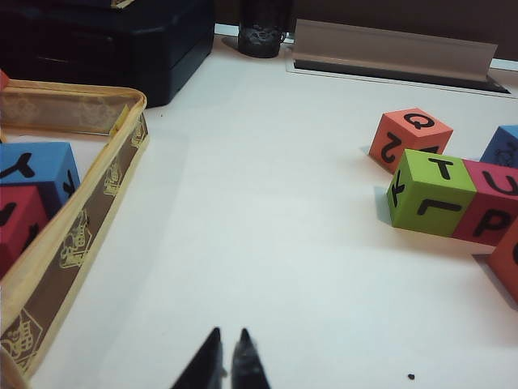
(1) To bring the lime green block at 430,194 into the middle of the view after focusing on the blue block at 44,165, should I tell the operator to pan left or right?
Solution: right
(2) If a cloth were dragged sideways across the view toward the right, which would be the final one it met, the lime green block at 430,194 or the blue block at 44,165?
Solution: the lime green block
